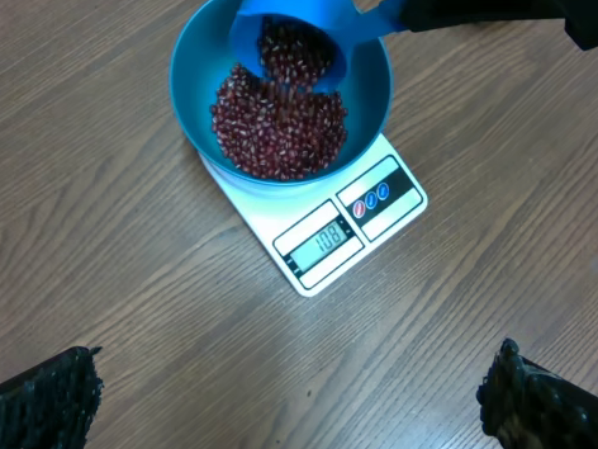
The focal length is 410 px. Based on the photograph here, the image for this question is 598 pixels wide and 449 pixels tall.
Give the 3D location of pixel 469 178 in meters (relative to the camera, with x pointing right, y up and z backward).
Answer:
(0.171, 0.046, -0.412)

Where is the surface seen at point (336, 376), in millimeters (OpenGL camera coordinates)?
(34, -137, -372)

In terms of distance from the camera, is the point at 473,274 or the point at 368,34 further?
the point at 473,274

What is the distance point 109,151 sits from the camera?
39.3cm

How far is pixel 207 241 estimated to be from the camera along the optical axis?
38.5cm

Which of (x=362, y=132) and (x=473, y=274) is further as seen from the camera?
(x=473, y=274)

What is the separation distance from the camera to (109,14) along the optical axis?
0.417 metres

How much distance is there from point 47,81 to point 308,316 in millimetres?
341

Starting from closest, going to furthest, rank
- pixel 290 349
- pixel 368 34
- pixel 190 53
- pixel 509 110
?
pixel 368 34
pixel 190 53
pixel 290 349
pixel 509 110

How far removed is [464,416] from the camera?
37.3cm

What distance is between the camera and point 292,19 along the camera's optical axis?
280mm

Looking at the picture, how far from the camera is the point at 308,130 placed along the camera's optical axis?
348 mm

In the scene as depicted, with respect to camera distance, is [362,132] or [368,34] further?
[362,132]

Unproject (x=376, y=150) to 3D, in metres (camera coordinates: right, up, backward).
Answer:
(0.073, 0.070, -0.387)

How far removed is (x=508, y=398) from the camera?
90 mm

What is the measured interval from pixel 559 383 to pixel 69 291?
1.283 feet

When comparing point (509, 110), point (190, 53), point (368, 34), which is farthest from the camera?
point (509, 110)

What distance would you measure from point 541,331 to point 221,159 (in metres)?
0.340

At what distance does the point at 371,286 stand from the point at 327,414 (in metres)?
0.121

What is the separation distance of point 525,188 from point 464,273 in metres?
0.110

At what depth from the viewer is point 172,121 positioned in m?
0.403

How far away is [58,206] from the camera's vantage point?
0.382m

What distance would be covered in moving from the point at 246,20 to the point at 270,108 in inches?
3.19
